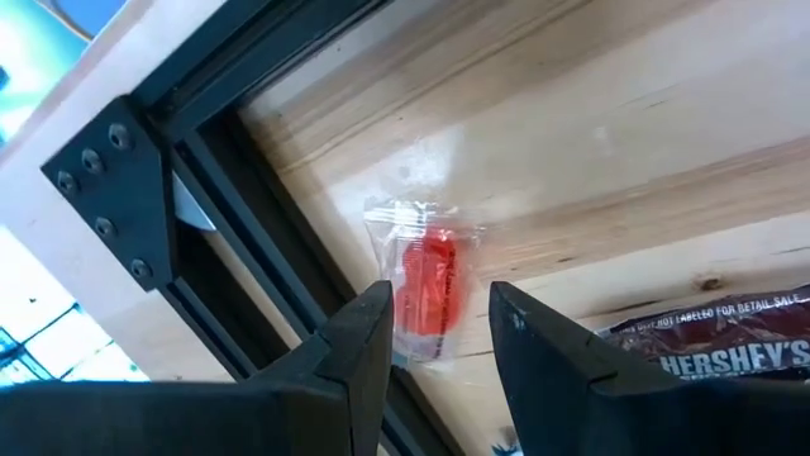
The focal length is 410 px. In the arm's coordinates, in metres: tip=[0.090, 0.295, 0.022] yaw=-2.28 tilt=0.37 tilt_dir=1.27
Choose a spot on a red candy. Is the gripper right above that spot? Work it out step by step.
Red candy: at (428, 290)
Spot straight below the gripper: (473, 240)
Error right in the picture ≈ -0.013 m
Error up in the picture ≈ -0.017 m
Picture right, in the arm's axes = (cos(yaw), sin(yaw)) = (cos(-2.28), sin(-2.28)) = (-0.651, -0.759)
Picture up, in the arm's axes = (-sin(yaw), cos(yaw)) = (0.759, -0.651)
Move = error right × picture right + error up × picture up = -0.013 × (-0.651, -0.759) + (-0.017) × (0.759, -0.651) = (-0.004, 0.021) m
Goal = tip + move = (0.090, 0.295) + (-0.004, 0.021) = (0.086, 0.316) m
Distance to move = √((-0.004)² + 0.021²) = 0.021 m
Lined up (within 0.02 m)? 0.021 ≥ 0.02, so no
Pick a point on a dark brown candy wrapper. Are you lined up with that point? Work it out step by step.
Dark brown candy wrapper: at (715, 348)
Spot straight below the gripper: (473, 240)
Error right in the picture ≈ 0.073 m
Error up in the picture ≈ -0.014 m
Picture right, in the arm's axes = (cos(yaw), sin(yaw)) = (cos(-2.28), sin(-2.28)) = (-0.651, -0.759)
Picture up, in the arm's axes = (-sin(yaw), cos(yaw)) = (0.759, -0.651)
Move = error right × picture right + error up × picture up = 0.073 × (-0.651, -0.759) + (-0.014) × (0.759, -0.651) = (-0.058, -0.046) m
Goal = tip + move = (0.090, 0.295) + (-0.058, -0.046) = (0.032, 0.249) m
Distance to move = √((-0.058)² + (-0.046)²) = 0.074 m
Lined up (within 0.02 m)? 0.074 ≥ 0.02, so no
